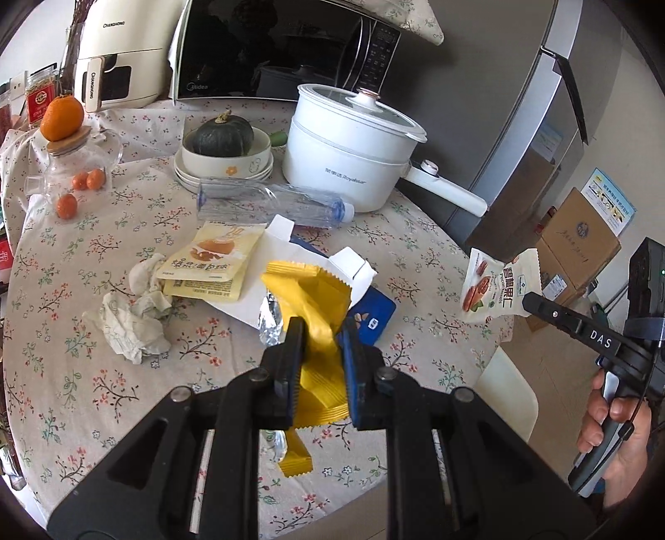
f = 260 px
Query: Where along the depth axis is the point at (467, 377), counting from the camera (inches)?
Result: 10.7 inches
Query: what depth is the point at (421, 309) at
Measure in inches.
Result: 13.3 inches
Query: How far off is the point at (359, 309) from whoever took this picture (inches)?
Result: 10.8 inches
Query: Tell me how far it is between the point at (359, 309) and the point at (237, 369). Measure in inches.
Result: 5.6 inches
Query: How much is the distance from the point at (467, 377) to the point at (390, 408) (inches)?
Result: 11.4 inches
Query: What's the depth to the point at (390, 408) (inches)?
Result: 2.6 inches
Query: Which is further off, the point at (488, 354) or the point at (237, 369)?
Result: the point at (488, 354)
